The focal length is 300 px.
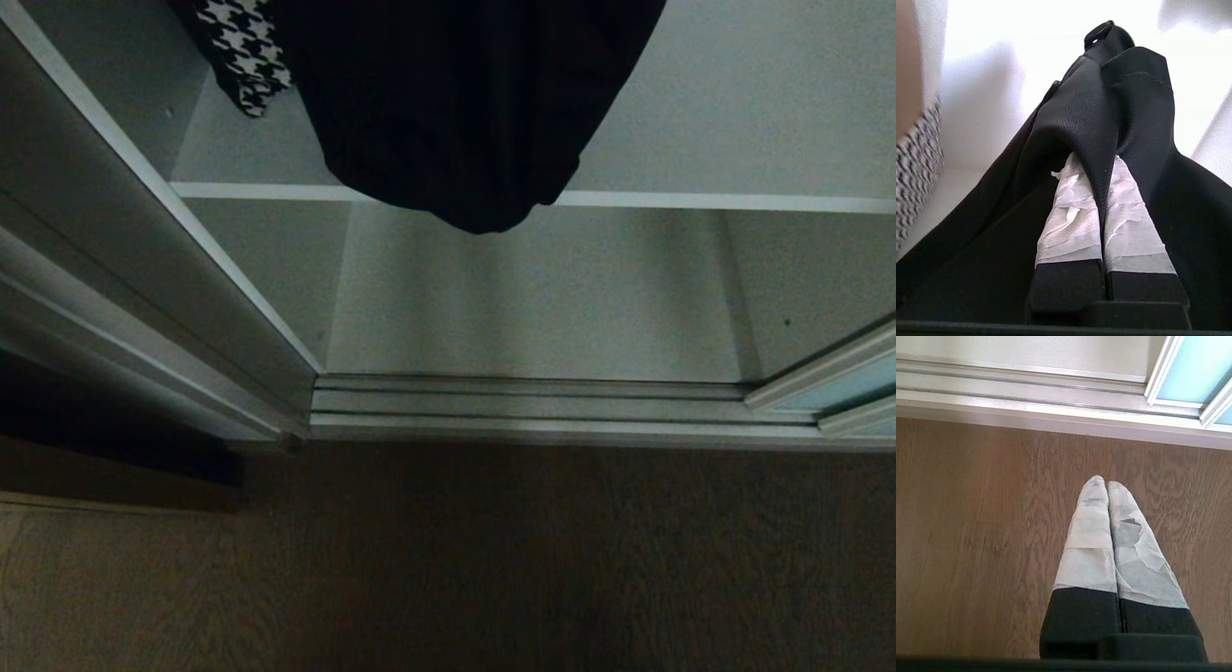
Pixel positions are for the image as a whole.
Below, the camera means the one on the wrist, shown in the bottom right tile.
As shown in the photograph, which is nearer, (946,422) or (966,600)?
(966,600)

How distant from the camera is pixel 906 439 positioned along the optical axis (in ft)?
2.172

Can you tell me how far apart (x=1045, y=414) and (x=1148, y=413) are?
0.669 ft

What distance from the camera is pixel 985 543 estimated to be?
61.6cm

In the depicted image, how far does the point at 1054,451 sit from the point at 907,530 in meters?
0.339

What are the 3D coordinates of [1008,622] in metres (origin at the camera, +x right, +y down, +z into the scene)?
(-0.106, 0.228, 0.584)

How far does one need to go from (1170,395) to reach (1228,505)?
0.259m

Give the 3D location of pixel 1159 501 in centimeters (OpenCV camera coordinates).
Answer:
(19.8, -0.5, 62.2)

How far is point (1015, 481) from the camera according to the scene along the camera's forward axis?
2.097ft

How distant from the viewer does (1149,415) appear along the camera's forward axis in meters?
0.591

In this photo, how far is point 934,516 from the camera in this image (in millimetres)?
629

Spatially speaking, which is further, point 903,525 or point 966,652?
point 903,525

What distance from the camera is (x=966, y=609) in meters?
0.591

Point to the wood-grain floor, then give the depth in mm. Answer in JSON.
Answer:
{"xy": [916, 522], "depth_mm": 627}

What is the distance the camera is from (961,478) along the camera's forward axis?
2.110 ft

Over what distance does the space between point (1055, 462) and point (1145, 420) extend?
201mm

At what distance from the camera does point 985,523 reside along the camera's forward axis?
62.4 centimetres
